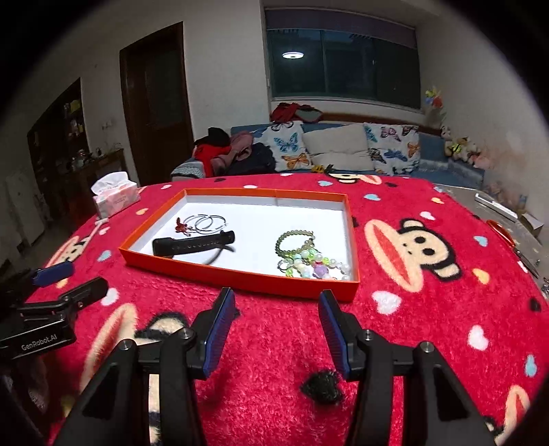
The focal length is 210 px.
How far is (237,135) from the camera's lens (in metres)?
1.58

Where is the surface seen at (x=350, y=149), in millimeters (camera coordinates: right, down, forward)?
(649, -758, 1642)

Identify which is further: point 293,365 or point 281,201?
point 281,201

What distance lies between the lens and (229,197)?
36.8 cm

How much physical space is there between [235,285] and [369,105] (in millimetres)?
2727

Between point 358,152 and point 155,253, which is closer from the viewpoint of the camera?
point 155,253

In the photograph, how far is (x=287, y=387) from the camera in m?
0.13

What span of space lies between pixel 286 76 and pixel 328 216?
102.05 inches

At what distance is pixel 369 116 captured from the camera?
6.296 feet

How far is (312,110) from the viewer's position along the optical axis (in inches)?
68.60

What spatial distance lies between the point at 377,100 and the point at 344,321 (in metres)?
3.04

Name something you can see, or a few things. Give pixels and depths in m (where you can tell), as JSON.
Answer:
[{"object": "green bead bracelet", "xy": [295, 240]}, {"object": "black wristband", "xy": [194, 243], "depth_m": 0.220}, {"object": "small ring", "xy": [283, 265]}]

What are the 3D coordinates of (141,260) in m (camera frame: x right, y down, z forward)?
(-0.170, 0.030, 0.228)

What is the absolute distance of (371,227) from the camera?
0.29 m

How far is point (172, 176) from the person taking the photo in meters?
1.25

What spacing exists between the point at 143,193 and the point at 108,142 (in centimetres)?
236.9

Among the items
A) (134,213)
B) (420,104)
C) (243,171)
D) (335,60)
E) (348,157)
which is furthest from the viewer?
(420,104)

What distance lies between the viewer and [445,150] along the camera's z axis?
5.110 ft
